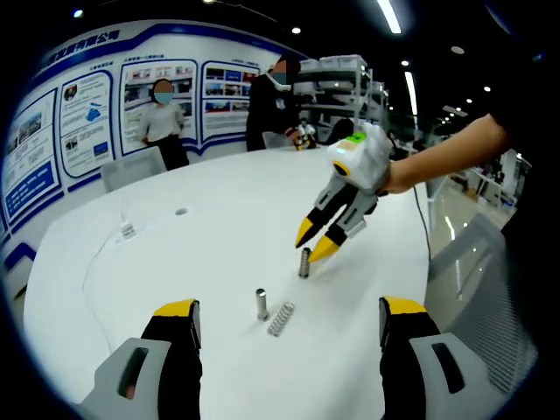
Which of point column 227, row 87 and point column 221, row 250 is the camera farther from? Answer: Point column 227, row 87
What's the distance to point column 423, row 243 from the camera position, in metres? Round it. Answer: 0.4 meters
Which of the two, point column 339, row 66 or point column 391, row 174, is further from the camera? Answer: Point column 339, row 66
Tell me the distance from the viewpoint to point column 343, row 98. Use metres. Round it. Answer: 2.0 meters
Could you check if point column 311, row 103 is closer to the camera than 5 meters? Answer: Yes
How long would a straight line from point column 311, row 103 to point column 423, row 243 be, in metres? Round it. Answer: 2.4 meters
